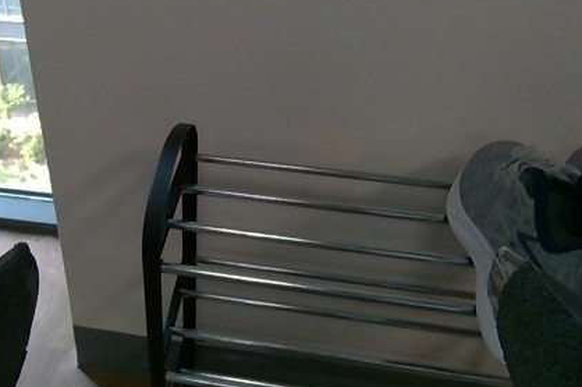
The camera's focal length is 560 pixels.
Input: Please find the distance between the grey sneaker at pixel 522,202 and the gripper's fingertips. Reply in plain English.
Output: Straight-line range from the fingertips to the grey sneaker at pixel 522,202: 40.3 centimetres.
